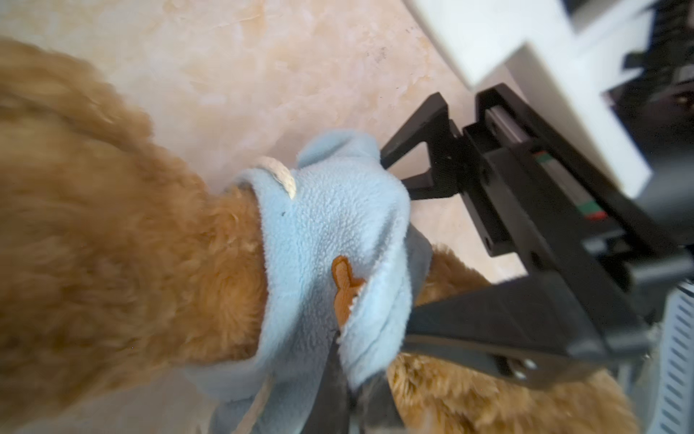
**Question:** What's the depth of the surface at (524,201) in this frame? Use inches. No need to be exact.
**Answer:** 3 inches

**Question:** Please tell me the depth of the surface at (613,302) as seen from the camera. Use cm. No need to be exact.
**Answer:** 6 centimetres

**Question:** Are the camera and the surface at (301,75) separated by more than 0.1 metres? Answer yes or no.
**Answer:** yes

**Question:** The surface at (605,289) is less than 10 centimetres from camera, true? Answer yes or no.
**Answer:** yes

